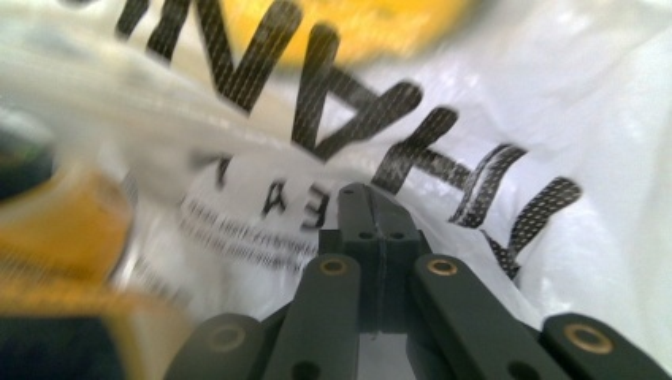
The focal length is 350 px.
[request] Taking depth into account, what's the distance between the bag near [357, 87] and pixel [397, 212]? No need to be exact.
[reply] 6 centimetres
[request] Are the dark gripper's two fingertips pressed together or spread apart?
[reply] Pressed together
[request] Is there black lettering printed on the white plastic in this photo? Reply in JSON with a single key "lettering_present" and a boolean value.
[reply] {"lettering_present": true}
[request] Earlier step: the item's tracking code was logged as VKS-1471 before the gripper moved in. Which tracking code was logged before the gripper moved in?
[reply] The logged tracking code was VKS-1471.
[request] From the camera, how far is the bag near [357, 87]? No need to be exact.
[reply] 13 centimetres
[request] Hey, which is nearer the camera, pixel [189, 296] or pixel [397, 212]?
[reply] Pixel [397, 212]
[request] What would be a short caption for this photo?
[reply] Dark gripper over printed white plastic
